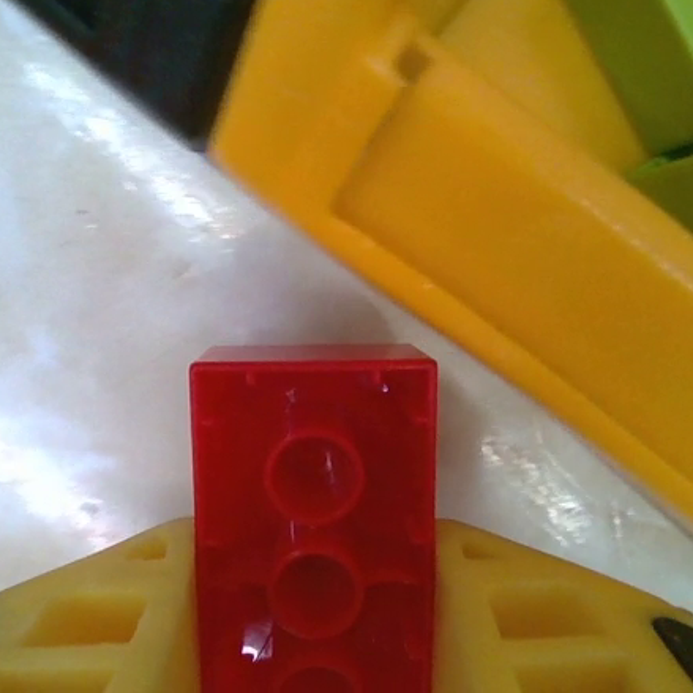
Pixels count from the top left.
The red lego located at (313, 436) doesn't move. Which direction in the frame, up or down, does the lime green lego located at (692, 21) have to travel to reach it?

Down

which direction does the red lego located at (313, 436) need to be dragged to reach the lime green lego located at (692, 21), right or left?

Right

